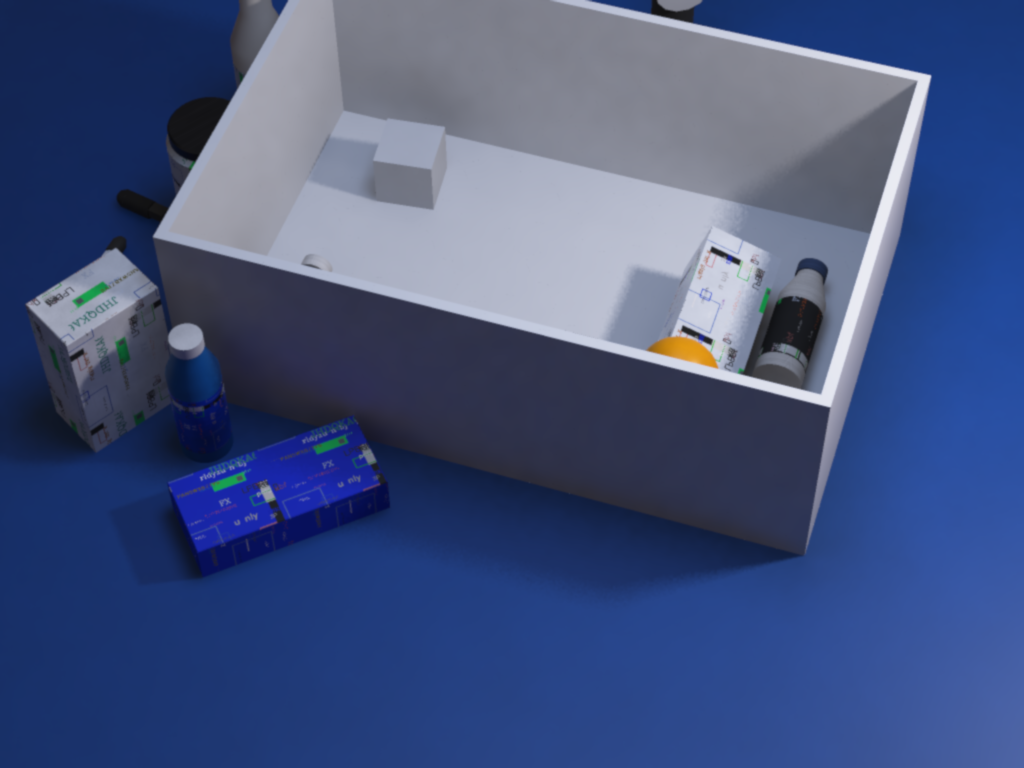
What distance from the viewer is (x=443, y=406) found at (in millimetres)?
1941

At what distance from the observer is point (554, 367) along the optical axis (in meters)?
1.84

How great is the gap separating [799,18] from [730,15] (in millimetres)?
75

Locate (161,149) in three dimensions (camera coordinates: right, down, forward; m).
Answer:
(-0.363, -0.243, 2.252)

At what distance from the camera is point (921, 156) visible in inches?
87.99

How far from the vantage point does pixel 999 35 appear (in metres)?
2.34

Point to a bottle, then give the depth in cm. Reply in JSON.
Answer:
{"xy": [197, 396], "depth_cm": 192.9}

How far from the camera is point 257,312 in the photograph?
1.92 m

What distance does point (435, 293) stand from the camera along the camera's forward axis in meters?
2.13

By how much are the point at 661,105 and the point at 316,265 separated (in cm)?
37.0

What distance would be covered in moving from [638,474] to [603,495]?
5.6 cm

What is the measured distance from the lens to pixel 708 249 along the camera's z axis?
2.04m

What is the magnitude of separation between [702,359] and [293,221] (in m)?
0.51

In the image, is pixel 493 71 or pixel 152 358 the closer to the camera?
pixel 152 358

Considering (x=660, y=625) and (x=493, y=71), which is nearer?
(x=660, y=625)

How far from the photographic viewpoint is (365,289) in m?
1.85

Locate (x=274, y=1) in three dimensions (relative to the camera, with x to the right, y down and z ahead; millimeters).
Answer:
(-261, -420, 2387)

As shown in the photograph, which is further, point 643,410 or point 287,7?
point 287,7
